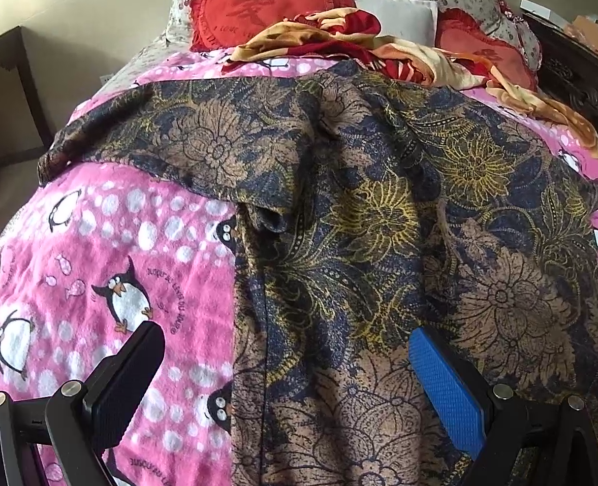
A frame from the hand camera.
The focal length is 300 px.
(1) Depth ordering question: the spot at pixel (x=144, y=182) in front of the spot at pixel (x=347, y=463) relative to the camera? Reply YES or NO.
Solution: NO
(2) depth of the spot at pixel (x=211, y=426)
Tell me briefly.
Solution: The camera is 15.3cm from the spot at pixel (x=211, y=426).
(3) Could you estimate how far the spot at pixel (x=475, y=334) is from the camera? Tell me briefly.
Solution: It's about 19.4cm away.
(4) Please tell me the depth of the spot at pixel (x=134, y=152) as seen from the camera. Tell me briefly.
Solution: Roughly 26.3cm from the viewpoint.
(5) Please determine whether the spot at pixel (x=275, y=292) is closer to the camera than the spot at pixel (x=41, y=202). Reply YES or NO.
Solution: YES
